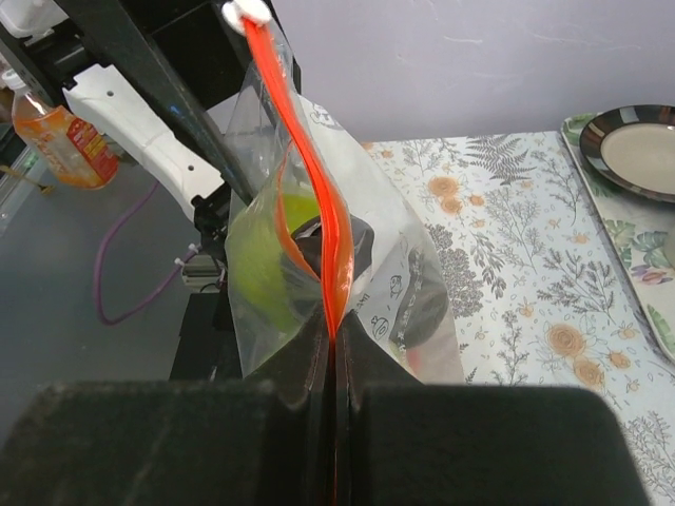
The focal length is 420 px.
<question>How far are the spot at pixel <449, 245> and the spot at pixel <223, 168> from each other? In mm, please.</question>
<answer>438 mm</answer>
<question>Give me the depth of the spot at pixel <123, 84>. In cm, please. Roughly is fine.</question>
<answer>46 cm</answer>
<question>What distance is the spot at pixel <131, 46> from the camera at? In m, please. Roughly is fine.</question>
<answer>0.17 m</answer>
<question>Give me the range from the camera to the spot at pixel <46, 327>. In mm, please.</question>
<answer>566 mm</answer>
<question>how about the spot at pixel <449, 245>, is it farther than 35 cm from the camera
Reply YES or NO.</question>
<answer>YES</answer>
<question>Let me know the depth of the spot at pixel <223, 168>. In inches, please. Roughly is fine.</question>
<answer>7 in</answer>
